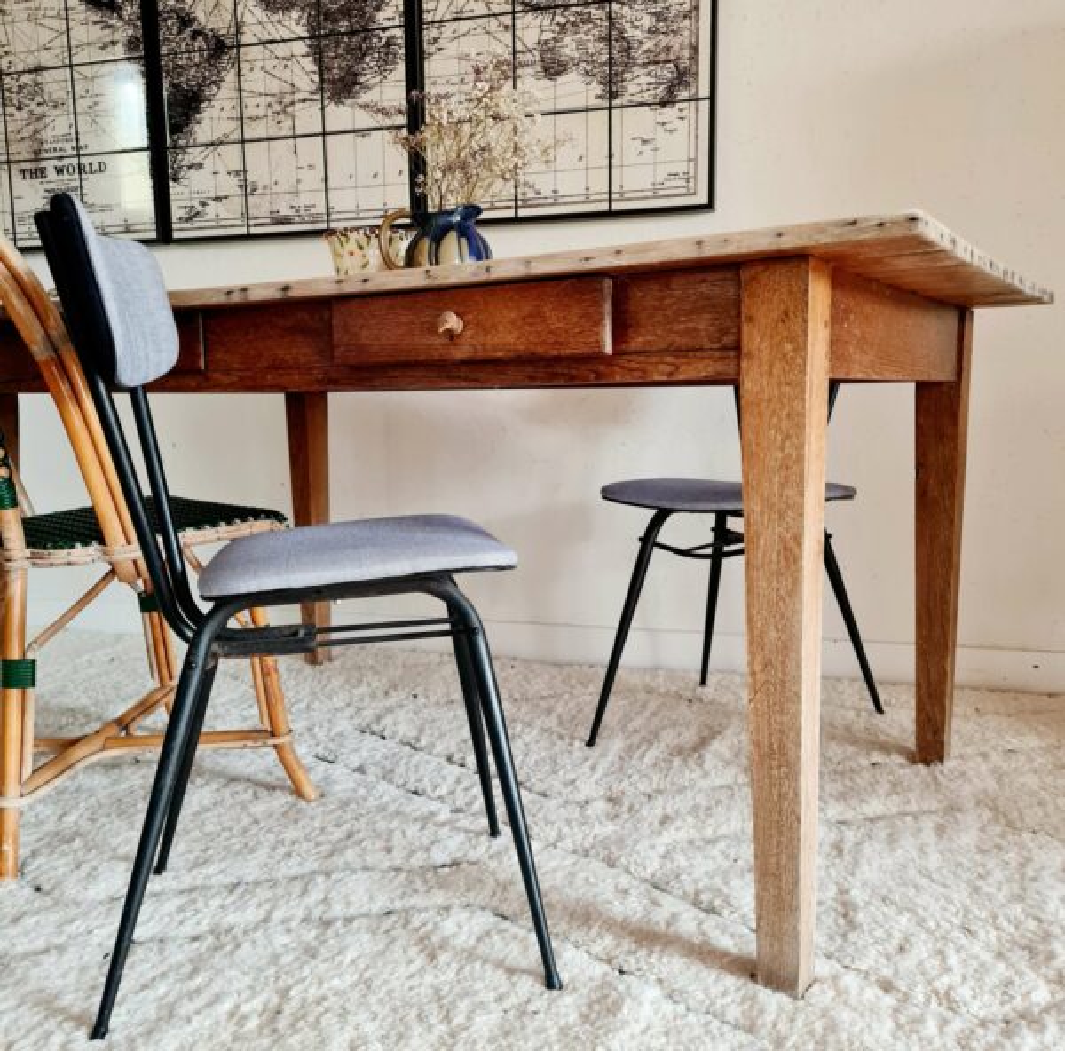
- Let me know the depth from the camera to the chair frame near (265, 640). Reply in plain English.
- The camera is separated from the chair frame near (265, 640) by 148 centimetres.
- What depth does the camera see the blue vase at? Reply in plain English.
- As far as I can tell, the blue vase is 194 centimetres from the camera.
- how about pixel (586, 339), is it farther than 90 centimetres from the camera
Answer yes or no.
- yes
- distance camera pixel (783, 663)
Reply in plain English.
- Along the camera's viewing axis, pixel (783, 663) is 145 centimetres out.
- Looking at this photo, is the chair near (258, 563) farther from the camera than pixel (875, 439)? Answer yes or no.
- no
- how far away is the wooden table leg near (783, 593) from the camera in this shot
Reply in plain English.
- Measured from the camera, the wooden table leg near (783, 593) is 144 centimetres away.
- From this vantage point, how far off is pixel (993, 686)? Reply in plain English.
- Pixel (993, 686) appears at a camera distance of 252 centimetres.
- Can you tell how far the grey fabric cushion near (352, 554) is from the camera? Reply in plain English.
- The distance between the lens and the grey fabric cushion near (352, 554) is 148 centimetres.
